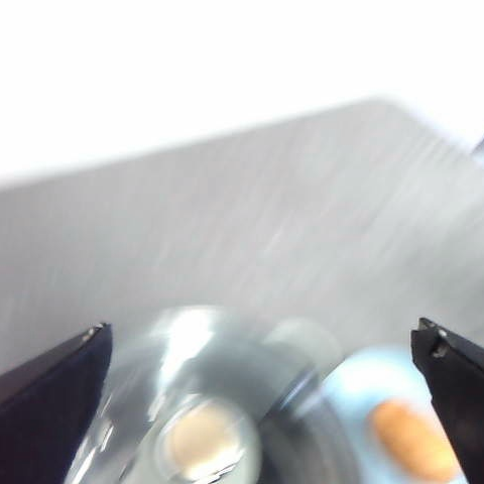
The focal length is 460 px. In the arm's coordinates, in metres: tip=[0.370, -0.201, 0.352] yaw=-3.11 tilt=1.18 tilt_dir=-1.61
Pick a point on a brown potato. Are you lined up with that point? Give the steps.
Brown potato: at (411, 439)
Going straight down, the gripper lands: below the picture
Error right in the picture: about 0.184 m
Error up in the picture: about 0.108 m
Picture right, in the arm's axes = (cos(yaw), sin(yaw)) = (cos(-3.11), sin(-3.11)) = (-1.000, -0.032)
Picture up, in the arm's axes = (-sin(yaw), cos(yaw)) = (0.032, -1.000)
Move = error right * picture right + error up * picture up = 0.184 * (-1.000, -0.032) + 0.108 * (0.032, -1.000) = (-0.181, -0.114) m
Goal = tip + move = (0.370, -0.201) + (-0.181, -0.114) = (0.189, -0.315) m
Distance to move = sqrt((-0.181)^2 + (-0.114)^2) = 0.214 m
Lined up (within 0.02 m)? 0.214 >= 0.02, so no
